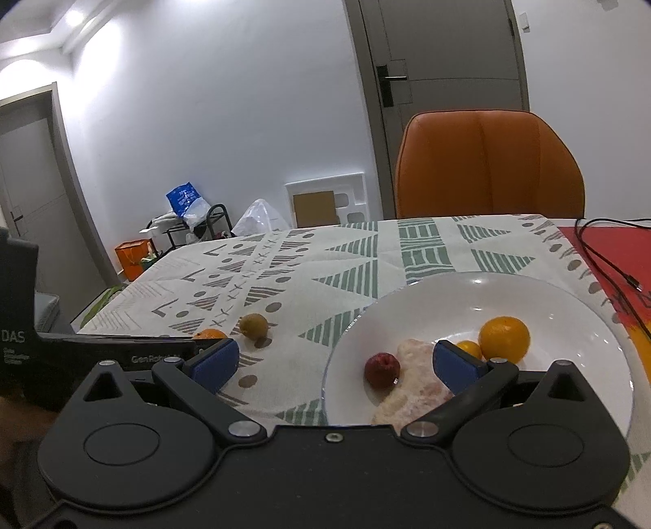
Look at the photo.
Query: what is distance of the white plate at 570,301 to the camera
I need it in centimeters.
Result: 18.5 cm
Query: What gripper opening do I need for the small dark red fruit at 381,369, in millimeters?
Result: 25 mm
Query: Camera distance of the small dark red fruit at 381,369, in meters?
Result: 0.193 m
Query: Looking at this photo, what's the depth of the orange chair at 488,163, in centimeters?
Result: 62.9 cm
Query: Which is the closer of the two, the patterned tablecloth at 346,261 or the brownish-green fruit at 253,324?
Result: the brownish-green fruit
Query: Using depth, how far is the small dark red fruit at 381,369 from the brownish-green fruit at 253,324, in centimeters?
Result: 13.7 cm
